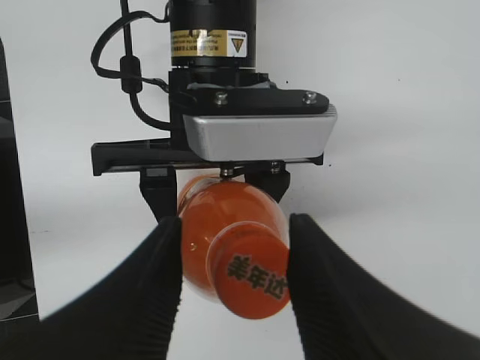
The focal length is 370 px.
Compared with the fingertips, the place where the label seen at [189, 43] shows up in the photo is higher.
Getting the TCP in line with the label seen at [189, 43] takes 3 centimeters left and 5 centimeters up.
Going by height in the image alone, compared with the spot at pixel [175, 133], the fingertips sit lower.
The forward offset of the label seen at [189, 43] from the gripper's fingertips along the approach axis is 13 centimeters.
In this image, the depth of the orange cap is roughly 12 centimeters.
